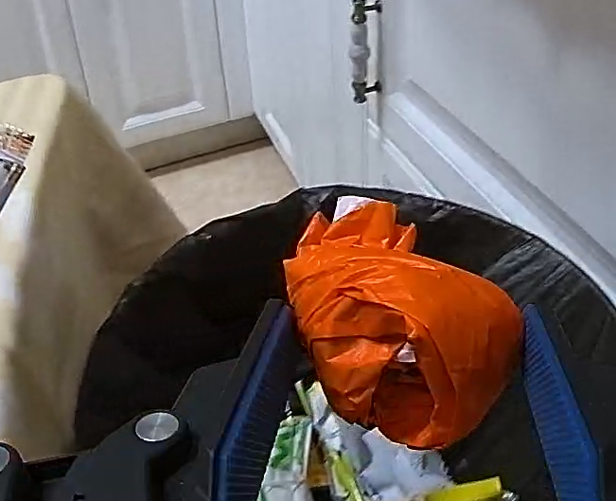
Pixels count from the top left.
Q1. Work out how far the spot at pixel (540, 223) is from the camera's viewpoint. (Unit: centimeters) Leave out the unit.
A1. 41.6

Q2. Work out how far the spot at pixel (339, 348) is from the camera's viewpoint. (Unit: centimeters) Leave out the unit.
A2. 11.0

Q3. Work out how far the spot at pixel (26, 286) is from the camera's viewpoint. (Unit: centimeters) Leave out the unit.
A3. 21.9

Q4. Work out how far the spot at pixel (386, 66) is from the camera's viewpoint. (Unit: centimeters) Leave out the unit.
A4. 57.7

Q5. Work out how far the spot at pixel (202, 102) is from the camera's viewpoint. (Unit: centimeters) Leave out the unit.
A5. 123.9

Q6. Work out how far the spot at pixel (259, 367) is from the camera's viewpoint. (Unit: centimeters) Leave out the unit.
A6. 10.1

